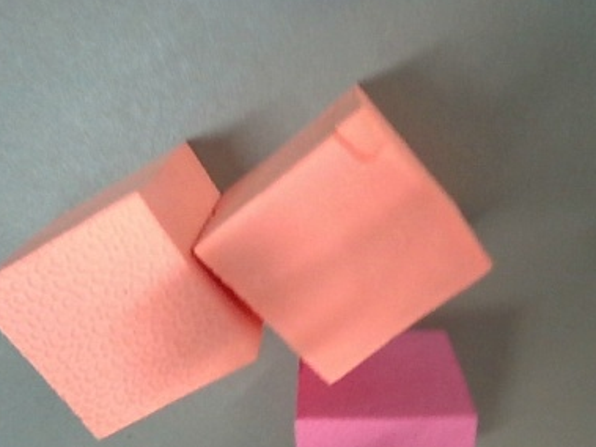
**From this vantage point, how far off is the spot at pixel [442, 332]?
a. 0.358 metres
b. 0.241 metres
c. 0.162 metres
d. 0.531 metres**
b

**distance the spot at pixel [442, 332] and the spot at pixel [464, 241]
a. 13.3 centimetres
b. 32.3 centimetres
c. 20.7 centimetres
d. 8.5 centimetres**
d

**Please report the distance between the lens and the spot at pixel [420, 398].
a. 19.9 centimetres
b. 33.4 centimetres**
a

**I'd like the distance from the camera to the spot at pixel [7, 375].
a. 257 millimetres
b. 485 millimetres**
a

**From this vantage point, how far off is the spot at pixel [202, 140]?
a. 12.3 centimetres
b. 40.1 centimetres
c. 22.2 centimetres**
c

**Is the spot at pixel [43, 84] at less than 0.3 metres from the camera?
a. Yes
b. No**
a

